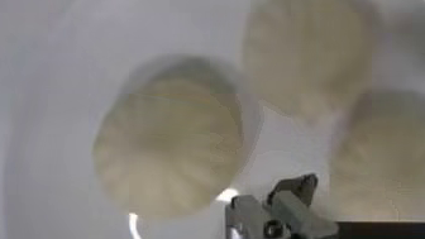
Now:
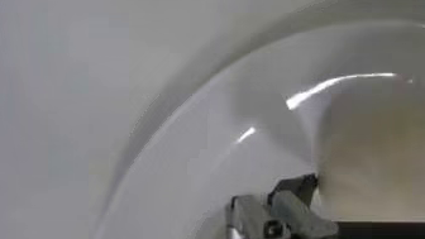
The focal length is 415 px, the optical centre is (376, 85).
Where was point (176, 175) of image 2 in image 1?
[108, 30]
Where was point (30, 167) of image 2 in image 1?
out of view
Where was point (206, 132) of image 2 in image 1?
out of view
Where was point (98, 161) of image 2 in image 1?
[38, 12]
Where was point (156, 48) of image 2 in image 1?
out of view
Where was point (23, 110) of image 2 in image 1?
out of view
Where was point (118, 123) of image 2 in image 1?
out of view
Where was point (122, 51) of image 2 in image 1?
out of view
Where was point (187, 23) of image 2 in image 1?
out of view
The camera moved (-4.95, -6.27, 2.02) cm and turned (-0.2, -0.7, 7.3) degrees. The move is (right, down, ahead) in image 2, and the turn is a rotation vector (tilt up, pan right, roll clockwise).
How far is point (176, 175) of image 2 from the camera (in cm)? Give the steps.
In image 1: (108, 30)
Lens distortion: small
Without the rotation = (108, 30) rotated by (0.2, 0.7, -7.3) degrees = (110, 63)
Disparity in y = 63 − 175 = -112 px
Pixels from centre = 63 − 85 = -22 px
Depth = (focal length × move down − pixels from centre × move ahead) / disparity = (415 × (-6.27) − (-22) × 2.02) / (-112) = (-2602.05 − (-44.44)) / (-112) = -2557.61 / (-112) = 22.8 cm
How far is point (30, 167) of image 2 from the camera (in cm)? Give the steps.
In image 1: out of view, so can't triangulate
Estimated depth ≈ 23.2 cm
